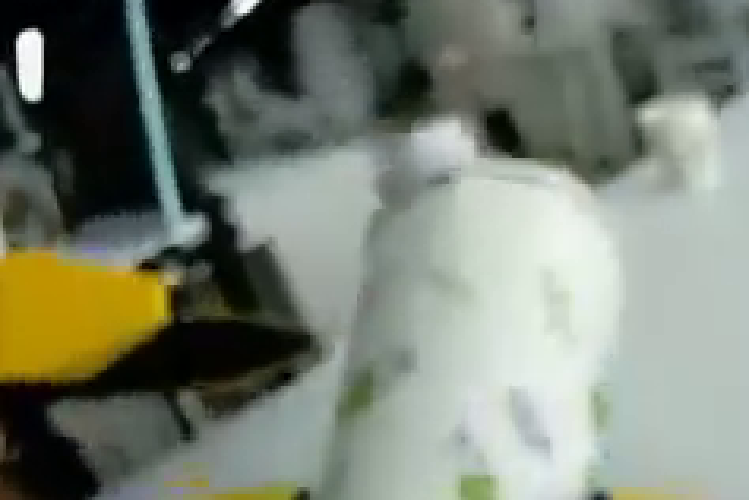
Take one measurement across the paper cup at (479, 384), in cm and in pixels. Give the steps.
Physical size ≈ 4.6 cm
Endpoints: (348, 358), (602, 409)
Size in the image = √((602 - 348)² + (409 - 358)²) = 259 px
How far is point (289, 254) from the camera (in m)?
1.90
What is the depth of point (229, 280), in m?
0.69
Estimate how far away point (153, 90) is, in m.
0.50
